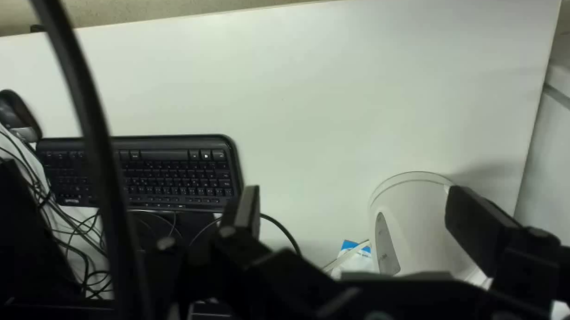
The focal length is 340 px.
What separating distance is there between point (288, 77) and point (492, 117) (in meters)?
0.309

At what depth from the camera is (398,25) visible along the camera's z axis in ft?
1.545

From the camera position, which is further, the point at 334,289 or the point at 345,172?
the point at 345,172

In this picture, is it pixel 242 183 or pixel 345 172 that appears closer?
pixel 345 172

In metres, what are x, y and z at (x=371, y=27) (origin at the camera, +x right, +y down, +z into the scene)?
(0.122, -0.188, 0.480)

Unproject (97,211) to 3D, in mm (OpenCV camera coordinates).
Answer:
(-448, 124, 819)

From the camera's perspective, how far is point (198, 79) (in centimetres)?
59.1

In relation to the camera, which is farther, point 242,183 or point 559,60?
point 242,183

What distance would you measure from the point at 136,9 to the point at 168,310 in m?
1.280

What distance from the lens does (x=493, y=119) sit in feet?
1.623

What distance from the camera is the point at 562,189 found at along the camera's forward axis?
1.427 ft

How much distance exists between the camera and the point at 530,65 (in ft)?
1.481

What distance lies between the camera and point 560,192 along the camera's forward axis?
17.41 inches

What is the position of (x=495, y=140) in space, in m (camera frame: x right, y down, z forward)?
(0.317, -0.029, 0.508)

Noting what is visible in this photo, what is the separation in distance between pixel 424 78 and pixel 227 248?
0.468m

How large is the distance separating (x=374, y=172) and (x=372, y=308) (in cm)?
52.6

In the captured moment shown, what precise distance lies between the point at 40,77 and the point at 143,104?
226mm

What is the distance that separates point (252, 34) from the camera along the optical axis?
52.9cm

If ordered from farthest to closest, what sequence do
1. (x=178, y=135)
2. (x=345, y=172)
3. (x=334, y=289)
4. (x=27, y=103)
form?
1. (x=27, y=103)
2. (x=178, y=135)
3. (x=345, y=172)
4. (x=334, y=289)

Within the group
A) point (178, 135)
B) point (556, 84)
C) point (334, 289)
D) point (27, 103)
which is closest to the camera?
point (334, 289)

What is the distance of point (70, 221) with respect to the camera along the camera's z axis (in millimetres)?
864

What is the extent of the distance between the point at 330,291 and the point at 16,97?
0.861 meters

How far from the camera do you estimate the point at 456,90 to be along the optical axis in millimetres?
490
